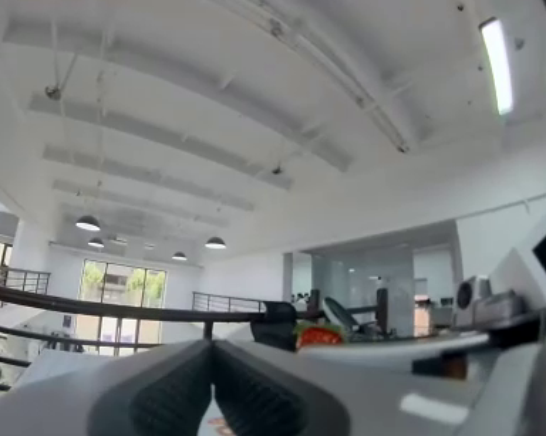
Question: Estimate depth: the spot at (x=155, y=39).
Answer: From where the picture was taken, the spot at (x=155, y=39) is about 1.75 m away.

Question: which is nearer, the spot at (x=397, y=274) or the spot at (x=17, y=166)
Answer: Looking at the spot at (x=397, y=274) and the spot at (x=17, y=166), what sits nearer the lens is the spot at (x=17, y=166).

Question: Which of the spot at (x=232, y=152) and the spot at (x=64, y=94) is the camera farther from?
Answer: Of the spot at (x=232, y=152) and the spot at (x=64, y=94), the one with the larger depth is the spot at (x=232, y=152).

